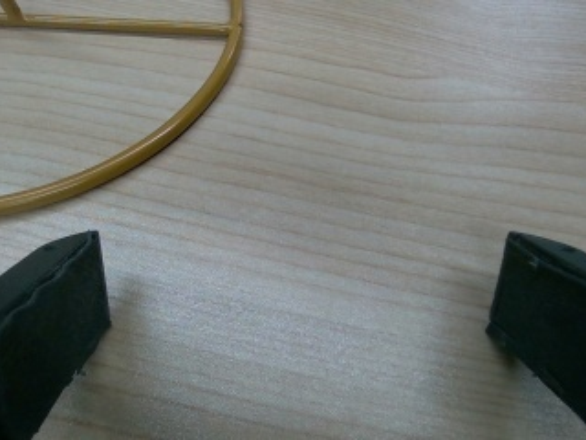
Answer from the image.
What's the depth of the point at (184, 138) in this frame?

It's 14.2 centimeters away.

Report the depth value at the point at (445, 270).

About 12.6 centimeters from the camera.

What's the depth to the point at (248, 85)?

Roughly 15.6 centimeters from the viewpoint.

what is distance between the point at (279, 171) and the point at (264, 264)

3.5 centimeters or so.

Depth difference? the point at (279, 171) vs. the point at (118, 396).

By about 5.2 centimeters.

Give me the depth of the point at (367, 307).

Estimated at 11.9 centimeters.

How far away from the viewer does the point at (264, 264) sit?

I'd say 12.3 centimeters.

